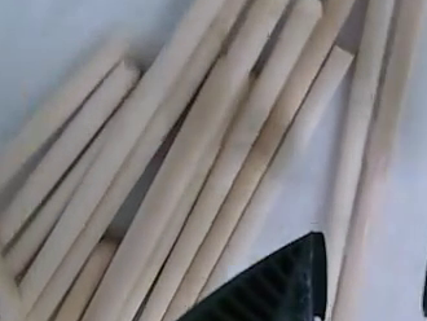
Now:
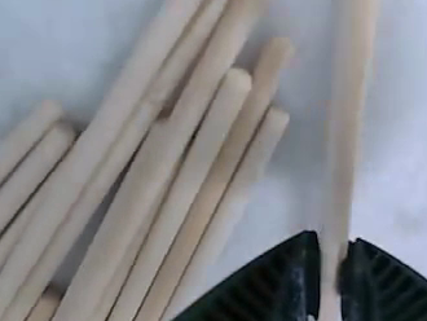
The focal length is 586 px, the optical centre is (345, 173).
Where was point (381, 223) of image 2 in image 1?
out of view
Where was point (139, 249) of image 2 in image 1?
[198, 192]
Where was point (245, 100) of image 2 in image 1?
[311, 32]
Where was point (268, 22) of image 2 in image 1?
out of view
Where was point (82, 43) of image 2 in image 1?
out of view
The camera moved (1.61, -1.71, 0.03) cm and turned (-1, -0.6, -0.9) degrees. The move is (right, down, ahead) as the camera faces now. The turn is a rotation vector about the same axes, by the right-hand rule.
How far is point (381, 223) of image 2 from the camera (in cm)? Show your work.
In image 1: out of view, so can't triangulate
Depth by eye: about 14.1 cm
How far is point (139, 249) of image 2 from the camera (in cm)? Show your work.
In image 1: (198, 192)
Lens distortion: small
Without the rotation = (198, 192) rotated by (1, 0.6, 0.9) degrees = (204, 179)
Parallax in y = 179 - 249 = -70 px
Pixels from centre = 179 - 173 = 6 px
Depth = (focal length * move down - pixels from centre * move ahead) / parallax = (586 * (-1.71) - 6 * 0.03) / (-70) = (-1002.06 - 0.18) / (-70) = -1002.24 / (-70) = 14.3 cm
